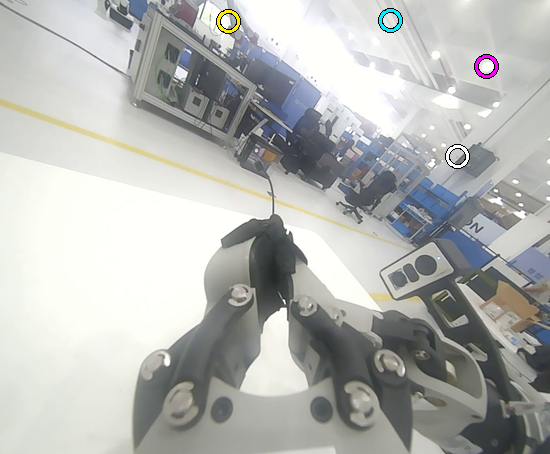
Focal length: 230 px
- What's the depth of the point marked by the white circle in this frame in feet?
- 20.4 feet
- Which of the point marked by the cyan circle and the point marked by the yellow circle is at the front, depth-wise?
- the point marked by the yellow circle
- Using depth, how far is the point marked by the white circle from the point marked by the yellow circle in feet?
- 20.6 feet
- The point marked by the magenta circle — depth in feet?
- 19.8 feet
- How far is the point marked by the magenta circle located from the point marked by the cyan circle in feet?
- 8.7 feet
